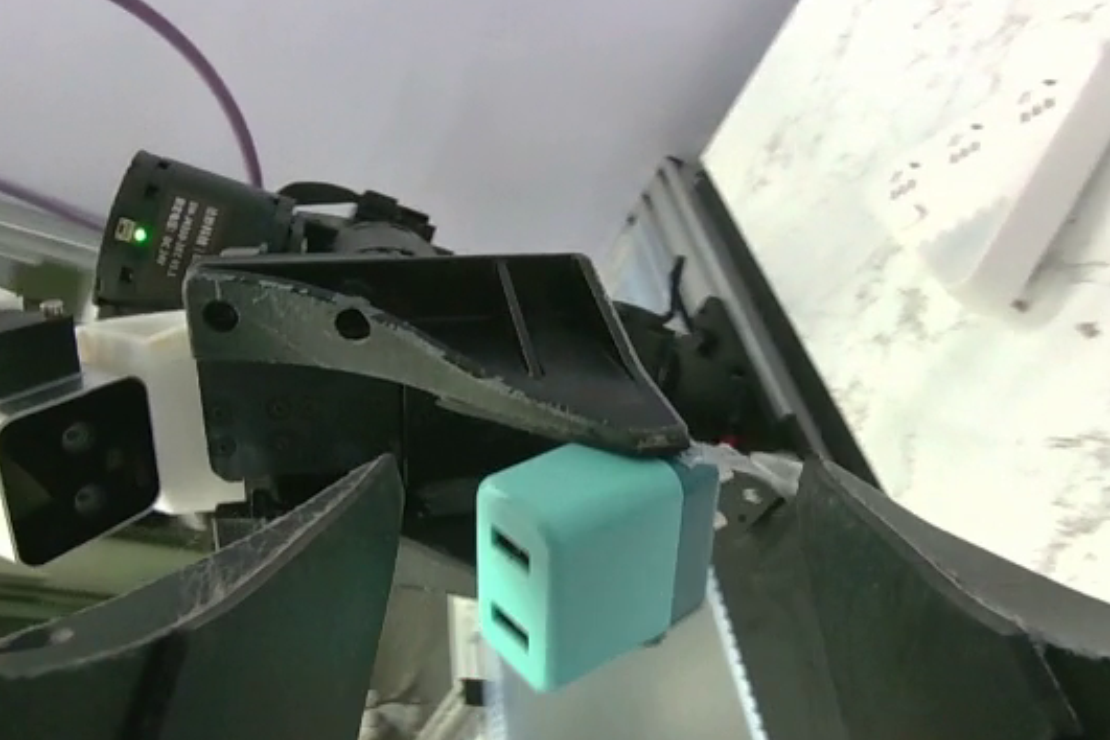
A person faces the camera. To push the teal plug block at pixel x=577, y=521 toward the white power strip at pixel x=981, y=197, which way should they slide it, their left or right?
Options: left | right
Answer: left
Turned a quarter turn clockwise, would the white power strip at pixel x=981, y=197 sit above the teal plug block at pixel x=577, y=521 in the picture?
Options: no | yes
Answer: no
If the teal plug block at pixel x=577, y=521 is ranked as more distant from the camera than the white power strip at pixel x=981, y=197, is that ranking wrong or correct?
Options: wrong | correct
Answer: wrong
If this image loads line by line from the bottom up, which of the teal plug block at pixel x=577, y=521 or the white power strip at pixel x=981, y=197 appears on screen first?
Options: the teal plug block | the white power strip
Answer: the teal plug block
